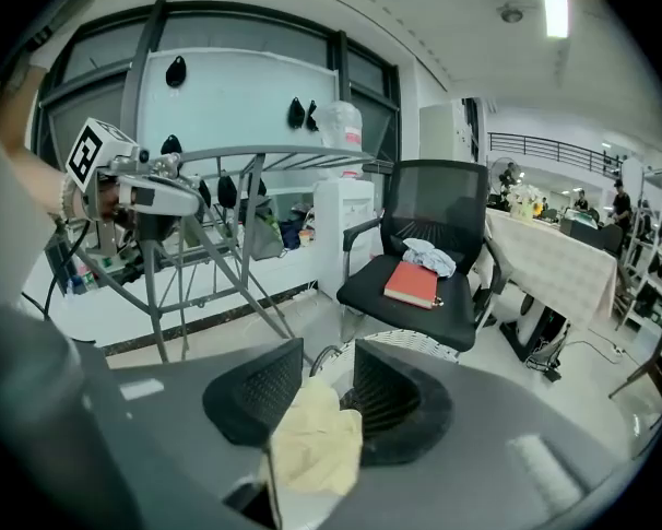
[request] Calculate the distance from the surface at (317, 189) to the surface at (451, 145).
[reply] Somewhere around 159 cm.
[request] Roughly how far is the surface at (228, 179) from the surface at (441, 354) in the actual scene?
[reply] Approximately 145 cm.
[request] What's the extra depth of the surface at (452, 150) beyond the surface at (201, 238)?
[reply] by 98 cm
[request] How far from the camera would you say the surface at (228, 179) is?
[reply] Depth: 97 cm.
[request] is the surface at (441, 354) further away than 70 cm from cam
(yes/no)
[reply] No
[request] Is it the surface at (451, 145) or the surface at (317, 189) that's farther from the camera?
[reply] The surface at (451, 145) is deeper.
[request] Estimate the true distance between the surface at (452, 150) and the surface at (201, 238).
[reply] About 218 cm.
